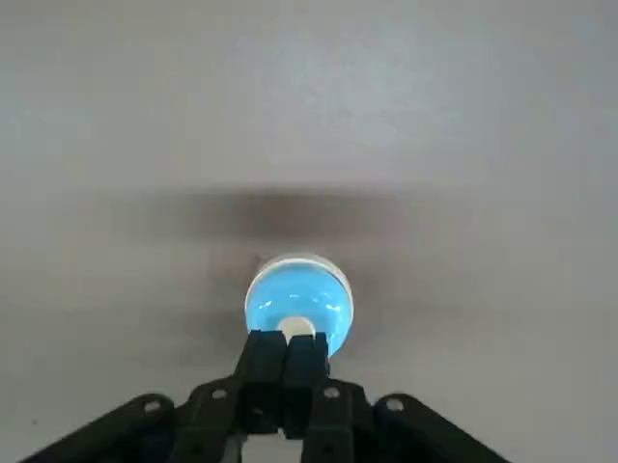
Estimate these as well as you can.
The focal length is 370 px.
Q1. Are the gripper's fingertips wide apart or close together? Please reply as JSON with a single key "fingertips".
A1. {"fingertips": "close together"}

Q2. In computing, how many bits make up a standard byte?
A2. Eight bits

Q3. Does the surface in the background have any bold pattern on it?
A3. No, it looks plain and pale, with only soft shadows and gentle shading across it.

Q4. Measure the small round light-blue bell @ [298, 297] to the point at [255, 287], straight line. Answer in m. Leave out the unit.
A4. 0.027

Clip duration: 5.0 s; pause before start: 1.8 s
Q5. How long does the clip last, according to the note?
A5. 5.0 s

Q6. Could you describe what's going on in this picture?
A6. A black robotic gripper reaches in from the bottom of the view, its fingertips over a round, shiny object on a plain pale surface. Soft, blurry shadows fall on the surface around it, and nothing else stands out nearby.

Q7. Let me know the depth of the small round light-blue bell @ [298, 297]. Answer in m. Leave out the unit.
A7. 0.196

